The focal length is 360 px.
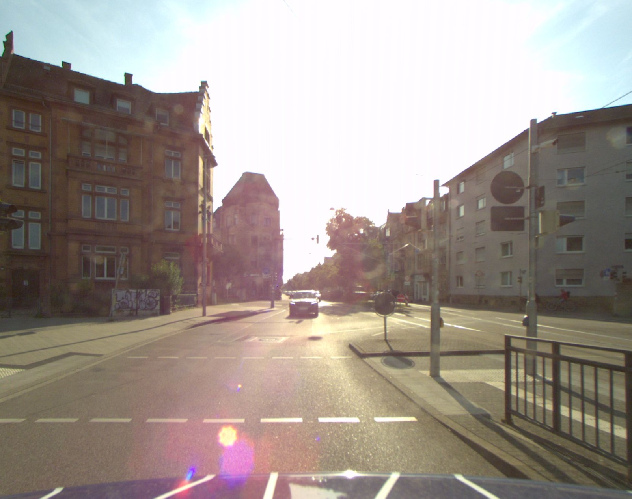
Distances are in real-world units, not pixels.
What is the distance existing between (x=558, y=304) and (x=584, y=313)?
2.08 m

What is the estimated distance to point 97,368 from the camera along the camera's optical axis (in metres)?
7.21

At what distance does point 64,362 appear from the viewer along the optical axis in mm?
7479

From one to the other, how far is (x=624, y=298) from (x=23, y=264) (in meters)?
44.3

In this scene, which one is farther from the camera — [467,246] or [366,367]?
[467,246]

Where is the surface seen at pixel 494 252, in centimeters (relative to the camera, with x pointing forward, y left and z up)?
(3952, -1787, -58)

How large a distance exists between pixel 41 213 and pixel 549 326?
2861 cm

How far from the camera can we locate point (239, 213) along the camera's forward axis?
5836 centimetres

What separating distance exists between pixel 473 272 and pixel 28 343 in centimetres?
4267

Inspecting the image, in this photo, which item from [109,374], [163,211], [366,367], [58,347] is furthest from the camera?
[163,211]

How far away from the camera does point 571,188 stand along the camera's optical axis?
3424cm

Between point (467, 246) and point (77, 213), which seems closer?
point (77, 213)

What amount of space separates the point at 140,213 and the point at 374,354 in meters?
19.0

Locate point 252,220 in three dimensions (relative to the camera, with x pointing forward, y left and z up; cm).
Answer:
(5869, 1091, 456)

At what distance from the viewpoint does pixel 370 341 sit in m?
12.4

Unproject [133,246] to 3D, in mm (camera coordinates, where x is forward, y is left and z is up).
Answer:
(21768, 11752, 186)

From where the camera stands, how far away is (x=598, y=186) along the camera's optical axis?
33.8 m

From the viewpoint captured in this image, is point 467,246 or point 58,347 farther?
point 467,246

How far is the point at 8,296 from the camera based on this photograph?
1885cm

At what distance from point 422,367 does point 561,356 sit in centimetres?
457

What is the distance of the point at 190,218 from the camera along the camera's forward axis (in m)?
26.0

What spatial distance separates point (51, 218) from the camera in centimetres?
2028

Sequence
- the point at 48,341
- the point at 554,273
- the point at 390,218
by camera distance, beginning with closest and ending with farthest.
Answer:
the point at 48,341, the point at 554,273, the point at 390,218
